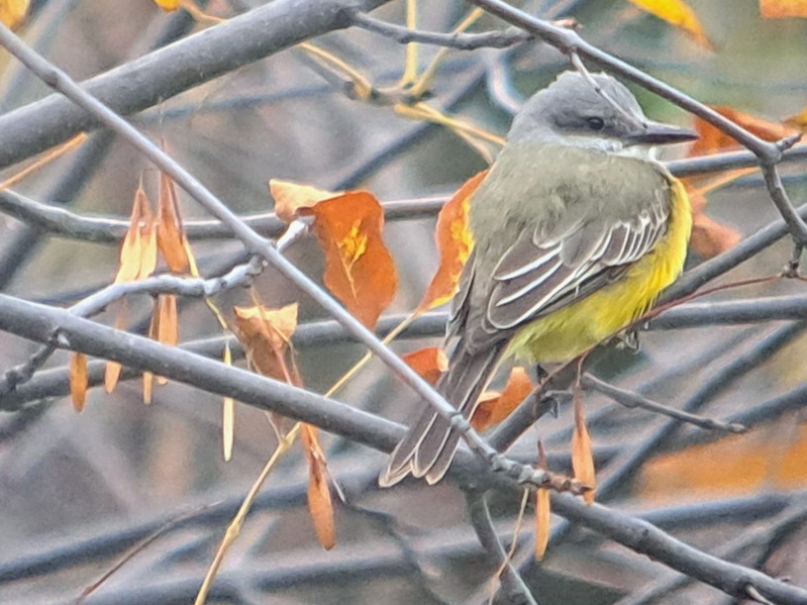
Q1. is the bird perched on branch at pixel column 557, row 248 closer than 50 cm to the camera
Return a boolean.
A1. False

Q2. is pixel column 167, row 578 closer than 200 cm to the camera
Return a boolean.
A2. True

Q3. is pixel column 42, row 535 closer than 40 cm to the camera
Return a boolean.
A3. False

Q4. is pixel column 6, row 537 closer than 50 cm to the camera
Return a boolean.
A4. False

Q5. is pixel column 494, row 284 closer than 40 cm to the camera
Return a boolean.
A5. False

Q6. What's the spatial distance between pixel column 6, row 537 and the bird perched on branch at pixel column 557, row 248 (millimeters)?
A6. 258 mm.

